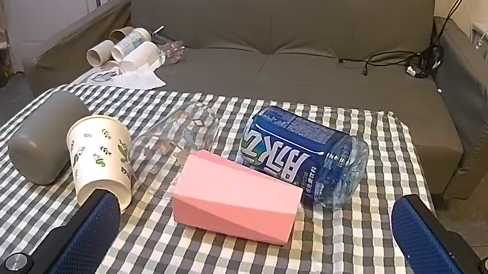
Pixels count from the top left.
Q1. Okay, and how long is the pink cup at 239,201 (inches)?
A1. I'd guess 3.8 in.

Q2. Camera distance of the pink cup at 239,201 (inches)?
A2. Roughly 9.5 in.

